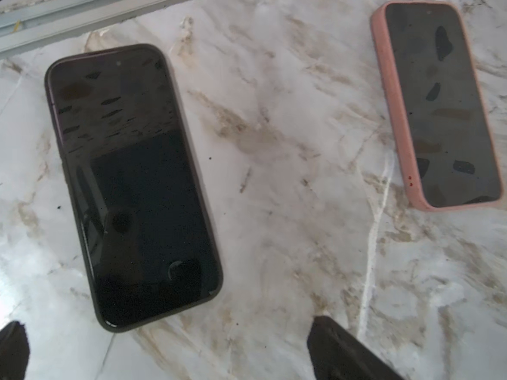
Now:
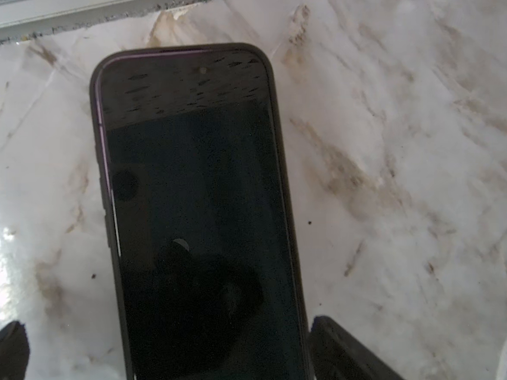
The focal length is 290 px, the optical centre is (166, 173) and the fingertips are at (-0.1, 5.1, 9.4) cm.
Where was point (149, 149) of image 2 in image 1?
[87, 117]
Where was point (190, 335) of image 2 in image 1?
[128, 240]
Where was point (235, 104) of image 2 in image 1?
[144, 83]
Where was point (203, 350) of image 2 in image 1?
[138, 251]
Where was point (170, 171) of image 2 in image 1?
[103, 130]
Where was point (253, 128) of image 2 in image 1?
[158, 97]
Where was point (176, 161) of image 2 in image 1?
[107, 124]
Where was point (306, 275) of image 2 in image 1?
[211, 194]
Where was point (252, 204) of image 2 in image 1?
[163, 147]
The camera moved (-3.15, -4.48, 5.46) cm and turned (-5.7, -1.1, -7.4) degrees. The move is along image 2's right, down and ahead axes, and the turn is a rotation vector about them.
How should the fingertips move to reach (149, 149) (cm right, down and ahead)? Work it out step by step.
Same point in image 1: (87, 117)
Lens distortion: small
With the camera's turn undone = (87, 117) rotated by (5.7, 1.1, 7.4) degrees = (101, 77)
Parallax in y = 77 - 149 = -72 px
Pixels from centre = 77 - 173 = -96 px
Depth = (focal length * move down - pixels from centre * move ahead) / parallax = (290 * (-4.48) - (-96) * 5.46) / (-72) = (-1299.2 - (-524.16)) / (-72) = -775.04 / (-72) = 10.8 cm
Right of the camera = (x - centre x) * depth / focal length = (149 - 166) * 10.8 / 290 = -0.6 cm
Down from the camera = (y - centre y) * depth / focal length = (149 - 173) * 10.8 / 290 = -0.9 cm
From the fingertips = (right, down, depth) - fingertips = (-0.6, -0.9, 10.8) - (-0.1, 5.1, 9.4) = (-0.5, -6.0, 1.4) cm
Between the fingers? no
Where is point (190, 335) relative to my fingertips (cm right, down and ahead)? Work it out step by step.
Same point in image 1: (128, 240)
Lens distortion: small
With the camera's turn undone = (128, 240) rotated by (5.7, 1.1, 7.4) degrees = (128, 205)
Parallax in y = 205 - 335 = -130 px
Pixels from centre = 205 - 173 = 32 px
Depth = (focal length * move down - pixels from centre * move ahead) / parallax = (290 * (-4.48) - 32 * 5.46) / (-130) = (-1299.2 - 174.72) / (-130) = -1473.92 / (-130) = 11.3 cm
Right of the camera: about 0.9 cm
Down from the camera: about 5.8 cm
From the fingertips = (right, down, depth) - fingertips = (0.9, 5.8, 11.3) - (-0.1, 5.1, 9.4) = (1.0, 0.7, 1.9) cm
Between the fingers? maybe
